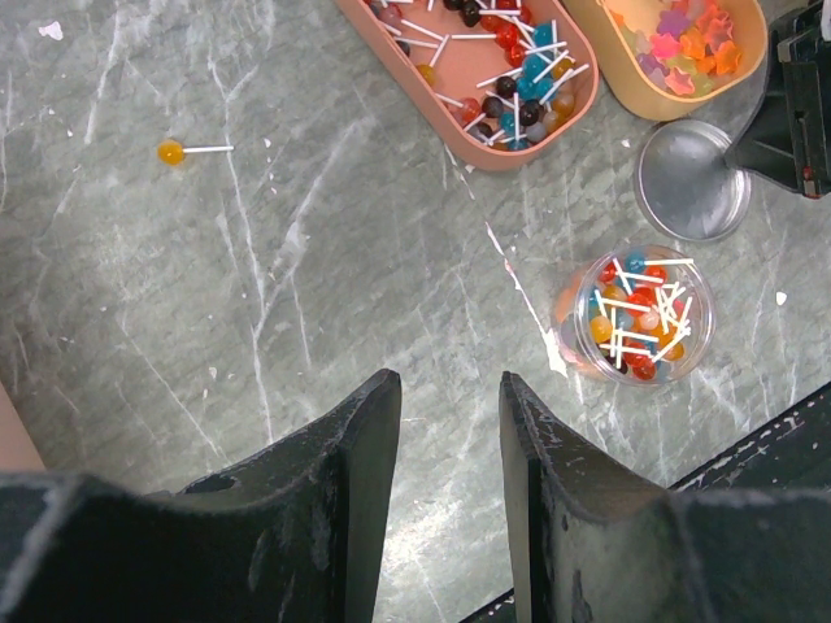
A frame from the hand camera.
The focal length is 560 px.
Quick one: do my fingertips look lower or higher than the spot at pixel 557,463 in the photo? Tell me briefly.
In the photo, the fingertips appear higher than the spot at pixel 557,463.
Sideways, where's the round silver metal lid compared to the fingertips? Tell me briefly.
Looks like 6.3 inches right.
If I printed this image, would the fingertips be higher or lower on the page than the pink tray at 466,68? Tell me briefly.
The fingertips are lower in the image.
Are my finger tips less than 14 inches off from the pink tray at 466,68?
Yes.
